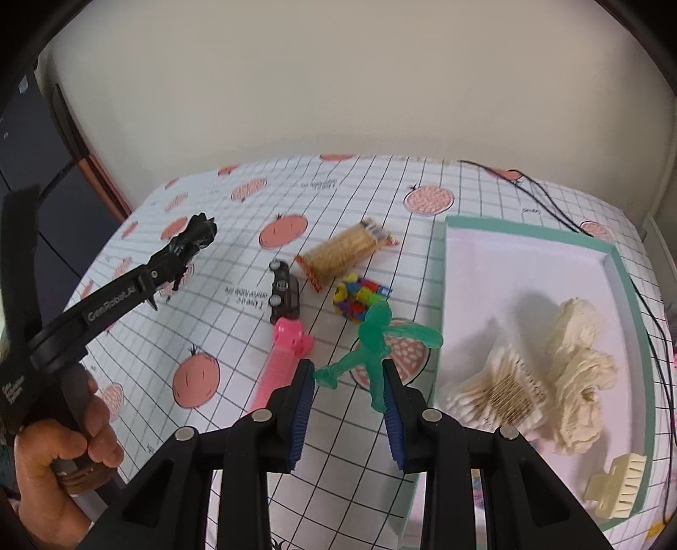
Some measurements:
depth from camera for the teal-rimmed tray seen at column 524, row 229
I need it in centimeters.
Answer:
22.1 cm
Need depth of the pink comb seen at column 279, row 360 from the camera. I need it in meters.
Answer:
0.198 m
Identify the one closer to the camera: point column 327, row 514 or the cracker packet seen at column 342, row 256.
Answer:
point column 327, row 514
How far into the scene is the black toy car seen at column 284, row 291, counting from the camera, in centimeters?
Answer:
23.4 cm
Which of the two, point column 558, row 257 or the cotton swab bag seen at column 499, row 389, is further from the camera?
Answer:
point column 558, row 257
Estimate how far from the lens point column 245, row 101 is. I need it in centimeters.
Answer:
42.5 cm
